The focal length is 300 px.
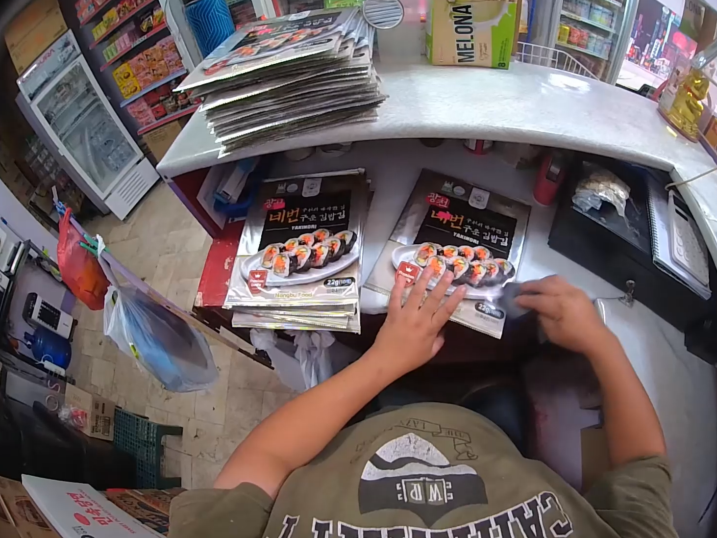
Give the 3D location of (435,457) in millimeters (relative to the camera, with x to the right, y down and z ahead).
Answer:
(81, 207, 277)

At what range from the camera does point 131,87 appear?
147.0 cm

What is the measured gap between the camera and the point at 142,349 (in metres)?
0.366

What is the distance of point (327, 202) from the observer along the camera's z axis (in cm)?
50.8

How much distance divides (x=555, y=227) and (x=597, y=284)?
0.123 metres

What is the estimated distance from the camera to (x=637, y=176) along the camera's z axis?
1.180 feet

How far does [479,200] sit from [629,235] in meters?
0.268

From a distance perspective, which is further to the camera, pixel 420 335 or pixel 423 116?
pixel 420 335

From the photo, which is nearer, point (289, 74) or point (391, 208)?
point (289, 74)

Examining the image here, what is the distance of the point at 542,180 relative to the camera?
45.1 centimetres

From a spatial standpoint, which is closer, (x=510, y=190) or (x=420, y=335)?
(x=420, y=335)

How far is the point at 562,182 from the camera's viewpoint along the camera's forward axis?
43.5cm

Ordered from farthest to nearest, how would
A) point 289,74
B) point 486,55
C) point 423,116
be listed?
point 486,55 > point 423,116 > point 289,74

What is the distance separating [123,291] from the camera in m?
0.383

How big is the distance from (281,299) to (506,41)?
554mm

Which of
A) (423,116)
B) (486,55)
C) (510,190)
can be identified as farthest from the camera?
(510,190)

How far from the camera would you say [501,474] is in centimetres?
22.4

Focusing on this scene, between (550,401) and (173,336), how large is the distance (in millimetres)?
900

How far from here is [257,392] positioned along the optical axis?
1286 millimetres

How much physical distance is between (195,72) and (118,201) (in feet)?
8.641

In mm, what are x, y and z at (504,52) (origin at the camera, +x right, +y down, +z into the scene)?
(235, -372, 368)

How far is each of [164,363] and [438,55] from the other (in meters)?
0.662

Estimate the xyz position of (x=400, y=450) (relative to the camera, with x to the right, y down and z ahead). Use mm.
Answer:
(43, 199, 288)
